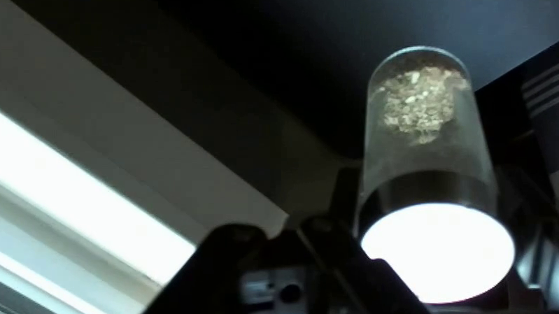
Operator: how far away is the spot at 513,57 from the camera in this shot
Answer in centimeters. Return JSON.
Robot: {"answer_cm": 37.5}
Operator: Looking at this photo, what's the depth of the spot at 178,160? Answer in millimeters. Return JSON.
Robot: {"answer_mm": 333}
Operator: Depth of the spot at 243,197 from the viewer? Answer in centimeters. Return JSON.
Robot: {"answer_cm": 35.8}
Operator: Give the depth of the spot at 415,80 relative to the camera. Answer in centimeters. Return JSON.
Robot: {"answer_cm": 17.6}
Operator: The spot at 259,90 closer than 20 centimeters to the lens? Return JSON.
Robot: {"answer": false}
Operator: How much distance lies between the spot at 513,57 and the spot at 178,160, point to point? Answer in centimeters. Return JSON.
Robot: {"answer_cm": 25.8}
